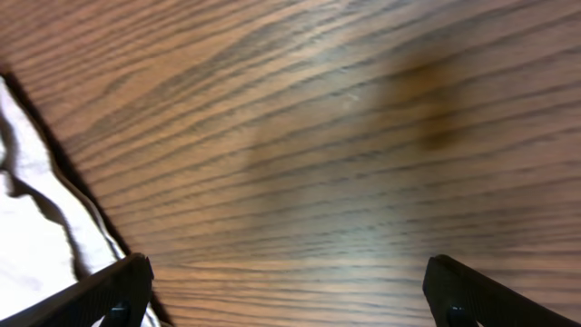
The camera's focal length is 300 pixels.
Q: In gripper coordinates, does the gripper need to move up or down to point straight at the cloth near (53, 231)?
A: down
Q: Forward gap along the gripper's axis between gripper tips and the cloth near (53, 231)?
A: approx. 9.9 cm
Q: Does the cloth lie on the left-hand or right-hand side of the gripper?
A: left
